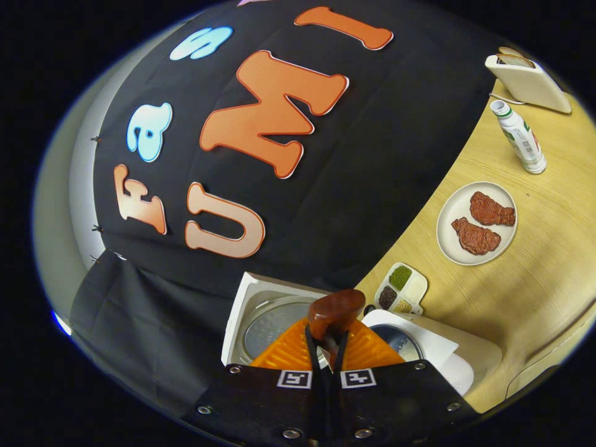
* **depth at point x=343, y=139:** 50.1 centimetres.
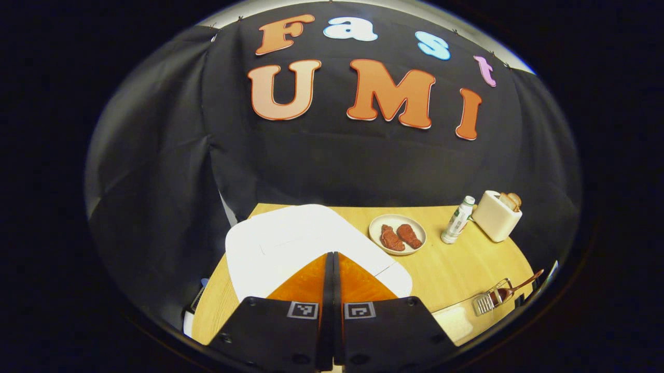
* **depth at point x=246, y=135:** 66.3 centimetres.
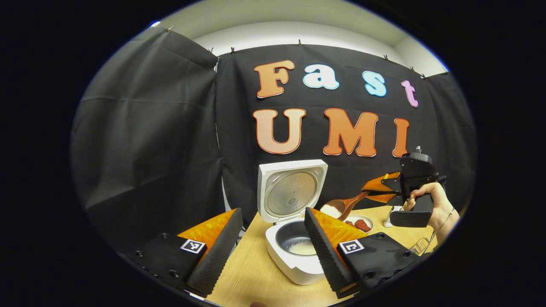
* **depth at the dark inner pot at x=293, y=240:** 41.2 centimetres.
